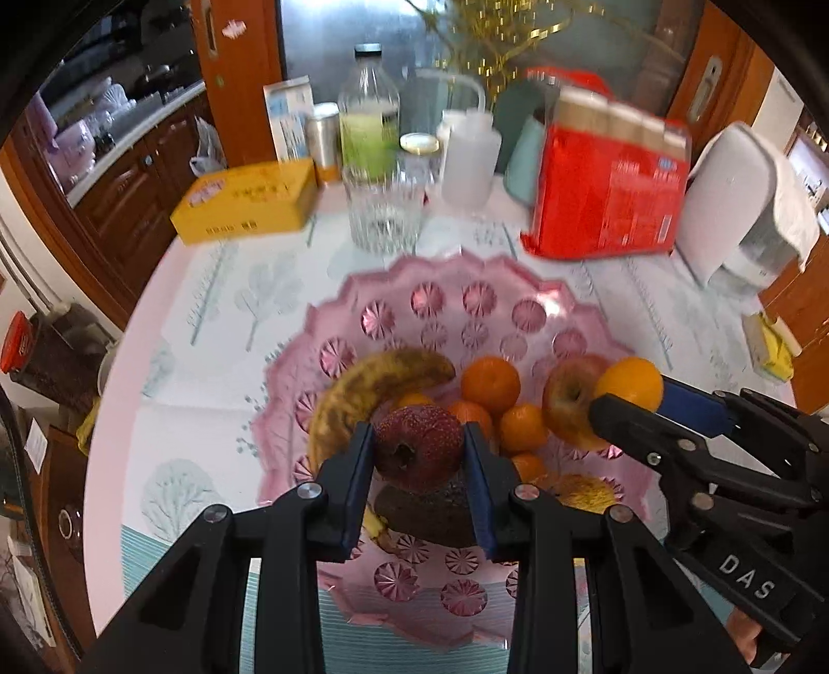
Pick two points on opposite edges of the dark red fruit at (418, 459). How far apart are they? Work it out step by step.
Real span ≈ 3.2 cm
Opposite edges: (418, 405), (418, 493)
Apparent span = 493 − 405 = 88 px
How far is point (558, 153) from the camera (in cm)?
24.7
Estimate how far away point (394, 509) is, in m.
0.172
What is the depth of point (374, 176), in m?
0.344
